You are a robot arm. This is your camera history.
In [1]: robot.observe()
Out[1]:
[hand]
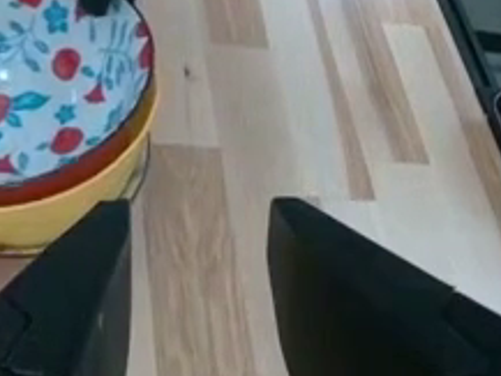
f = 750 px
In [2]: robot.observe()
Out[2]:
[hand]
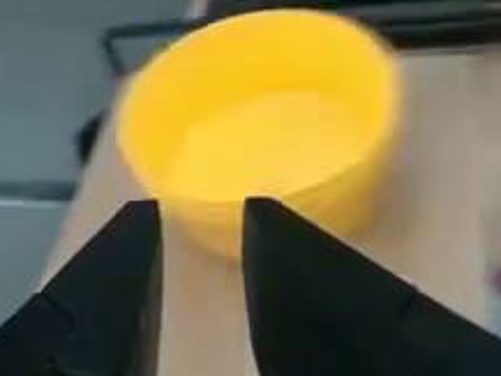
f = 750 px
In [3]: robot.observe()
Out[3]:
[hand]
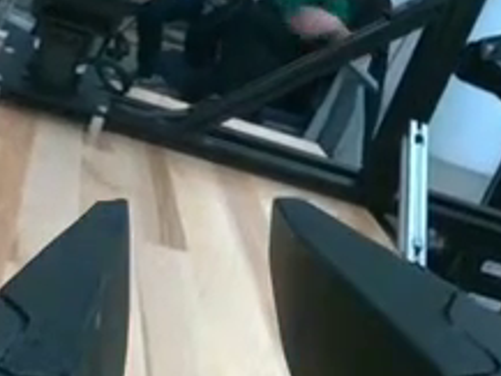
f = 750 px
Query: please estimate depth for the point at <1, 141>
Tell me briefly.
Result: Roughly 61.6 centimetres from the viewpoint.
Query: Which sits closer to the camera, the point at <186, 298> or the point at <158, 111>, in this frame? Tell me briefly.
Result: Looks like the point at <186, 298>.
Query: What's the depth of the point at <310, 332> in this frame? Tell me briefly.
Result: Looks like 9.4 centimetres.
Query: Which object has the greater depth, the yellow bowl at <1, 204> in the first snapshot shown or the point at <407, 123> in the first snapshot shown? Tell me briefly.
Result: The point at <407, 123> in the first snapshot shown, it's more distant.
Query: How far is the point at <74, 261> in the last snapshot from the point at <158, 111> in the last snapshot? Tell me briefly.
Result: Best guess: 70.1 centimetres.
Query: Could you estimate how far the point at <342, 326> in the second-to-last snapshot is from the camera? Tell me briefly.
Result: Its depth is about 7.3 centimetres.
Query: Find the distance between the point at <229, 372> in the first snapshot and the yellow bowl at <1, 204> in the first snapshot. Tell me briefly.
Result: About 14.7 centimetres, straight-line.
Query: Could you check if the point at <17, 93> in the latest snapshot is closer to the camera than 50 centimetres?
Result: No.
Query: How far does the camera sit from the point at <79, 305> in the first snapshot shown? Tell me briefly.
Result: Roughly 7.1 centimetres from the viewpoint.
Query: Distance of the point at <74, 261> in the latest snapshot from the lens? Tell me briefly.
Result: Roughly 8.2 centimetres from the viewpoint.
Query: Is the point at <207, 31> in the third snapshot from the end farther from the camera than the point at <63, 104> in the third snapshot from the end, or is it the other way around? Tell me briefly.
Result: The point at <207, 31> in the third snapshot from the end is the farther one.
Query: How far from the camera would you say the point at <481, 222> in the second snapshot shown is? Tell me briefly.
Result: Around 33.0 centimetres.
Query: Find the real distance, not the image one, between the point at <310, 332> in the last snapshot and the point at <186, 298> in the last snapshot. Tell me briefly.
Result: About 42.5 centimetres.
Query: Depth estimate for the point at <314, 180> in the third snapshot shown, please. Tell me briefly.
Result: Estimated at 82.0 centimetres.
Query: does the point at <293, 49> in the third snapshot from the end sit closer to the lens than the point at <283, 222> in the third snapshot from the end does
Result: No.
